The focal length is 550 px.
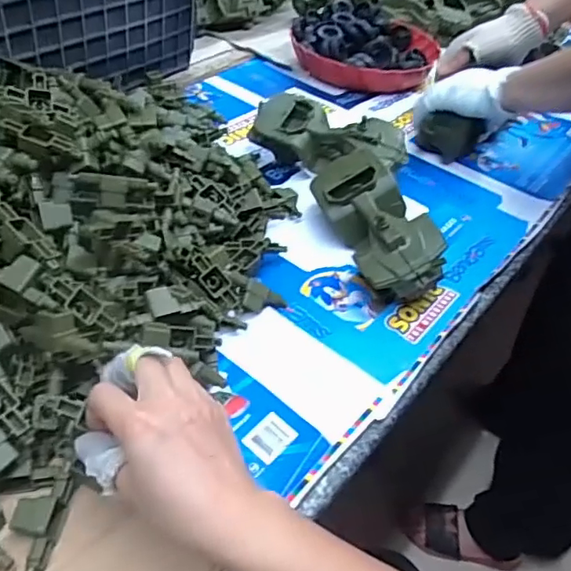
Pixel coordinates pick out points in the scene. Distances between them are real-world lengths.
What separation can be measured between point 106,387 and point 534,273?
1.060 meters

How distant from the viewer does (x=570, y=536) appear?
101.1cm

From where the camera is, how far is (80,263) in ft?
1.349

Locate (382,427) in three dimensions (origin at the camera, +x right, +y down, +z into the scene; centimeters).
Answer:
(7.4, 10.9, 42.4)

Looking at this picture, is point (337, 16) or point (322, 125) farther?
point (337, 16)

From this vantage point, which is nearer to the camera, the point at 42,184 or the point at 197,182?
the point at 42,184

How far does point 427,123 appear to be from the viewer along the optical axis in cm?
69.3

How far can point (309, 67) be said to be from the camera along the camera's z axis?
850 mm

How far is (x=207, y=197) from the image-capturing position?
520mm

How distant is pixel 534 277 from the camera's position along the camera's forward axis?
1.166 metres

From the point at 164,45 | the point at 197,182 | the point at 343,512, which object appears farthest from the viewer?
the point at 343,512

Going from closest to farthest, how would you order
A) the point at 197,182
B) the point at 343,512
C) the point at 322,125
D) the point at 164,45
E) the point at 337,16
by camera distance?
1. the point at 197,182
2. the point at 322,125
3. the point at 164,45
4. the point at 337,16
5. the point at 343,512

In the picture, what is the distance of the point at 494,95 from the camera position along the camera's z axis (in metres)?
0.611

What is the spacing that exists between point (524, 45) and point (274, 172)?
385 millimetres

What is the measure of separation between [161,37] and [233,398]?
542 millimetres

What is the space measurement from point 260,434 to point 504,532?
855 mm

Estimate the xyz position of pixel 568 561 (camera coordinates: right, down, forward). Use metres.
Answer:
(0.515, 0.502, 1.014)

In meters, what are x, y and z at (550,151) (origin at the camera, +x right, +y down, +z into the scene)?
(0.371, -0.188, 0.773)

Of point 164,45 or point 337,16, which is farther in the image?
point 337,16

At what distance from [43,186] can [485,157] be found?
1.842 feet

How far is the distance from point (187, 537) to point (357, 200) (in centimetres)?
36.1

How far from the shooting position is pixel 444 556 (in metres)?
1.072

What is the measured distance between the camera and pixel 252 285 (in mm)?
478
